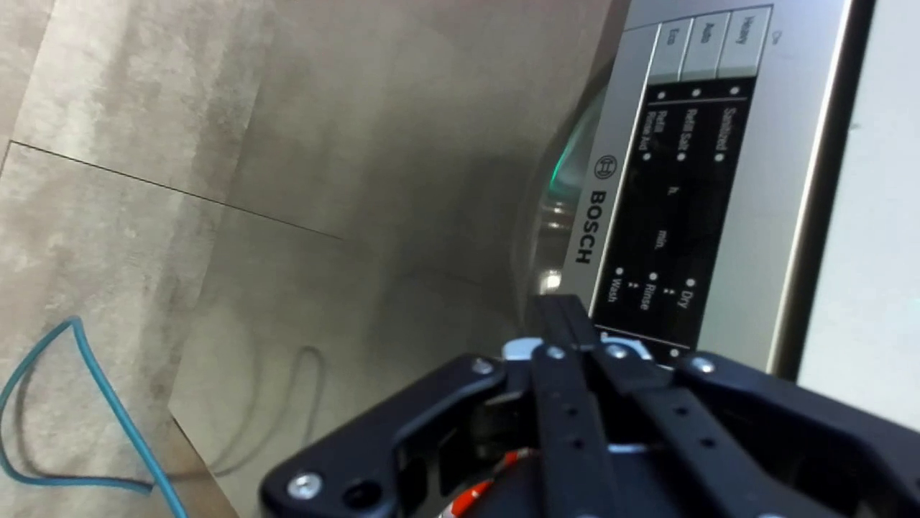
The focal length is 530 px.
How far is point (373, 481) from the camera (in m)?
0.088
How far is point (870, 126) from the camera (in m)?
0.188
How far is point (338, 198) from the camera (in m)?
0.497
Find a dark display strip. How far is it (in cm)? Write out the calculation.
Pixel: (681, 162)
Edges: (619, 201), (722, 224)
Size in pixels = √((722 − 619)² + (224 − 201)²) = 106 px
True size ≈ 4.7 cm
Depth = focal length × true size ÷ size in pixels = 530 × 4.7 ÷ 106 = 23.5 cm
